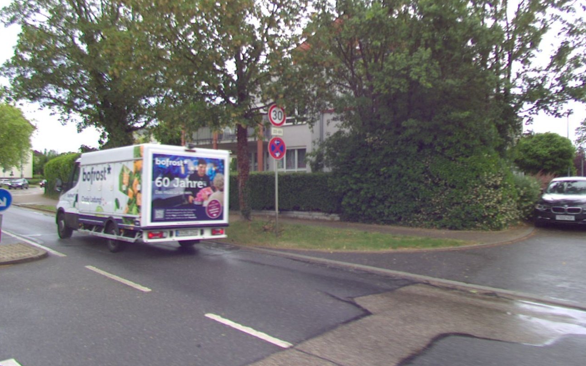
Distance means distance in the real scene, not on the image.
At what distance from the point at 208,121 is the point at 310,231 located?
4.84 meters

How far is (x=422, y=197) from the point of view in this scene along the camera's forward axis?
13390 millimetres

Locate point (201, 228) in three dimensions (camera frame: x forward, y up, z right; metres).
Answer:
(8.64, -0.83, -1.71)

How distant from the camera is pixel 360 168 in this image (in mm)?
14398

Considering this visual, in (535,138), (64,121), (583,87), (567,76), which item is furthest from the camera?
(64,121)

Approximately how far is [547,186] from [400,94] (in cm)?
652

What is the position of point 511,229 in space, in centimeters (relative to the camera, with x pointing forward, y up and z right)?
(1288, -131, 631)

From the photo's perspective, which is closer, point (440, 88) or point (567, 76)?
point (440, 88)

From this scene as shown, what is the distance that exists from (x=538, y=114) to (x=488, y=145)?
3.99 m

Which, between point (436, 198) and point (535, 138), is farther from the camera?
point (535, 138)

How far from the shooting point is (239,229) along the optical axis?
30.3ft

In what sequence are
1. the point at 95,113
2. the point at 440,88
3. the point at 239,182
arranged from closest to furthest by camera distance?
the point at 239,182 < the point at 440,88 < the point at 95,113

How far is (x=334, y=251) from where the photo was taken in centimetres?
1062

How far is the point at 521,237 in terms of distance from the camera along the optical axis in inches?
480

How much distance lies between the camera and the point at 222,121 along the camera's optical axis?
13.2 meters

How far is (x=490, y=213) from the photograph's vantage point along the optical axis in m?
12.4

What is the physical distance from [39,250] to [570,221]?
14050 mm

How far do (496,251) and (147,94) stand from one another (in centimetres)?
1159

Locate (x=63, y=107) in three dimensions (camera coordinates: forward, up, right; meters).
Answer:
(18.54, 2.95, -9.14)

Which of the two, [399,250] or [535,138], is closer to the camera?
[399,250]

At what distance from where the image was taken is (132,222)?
912 centimetres

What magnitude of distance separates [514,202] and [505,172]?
2.99 ft

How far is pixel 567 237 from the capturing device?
1201 centimetres
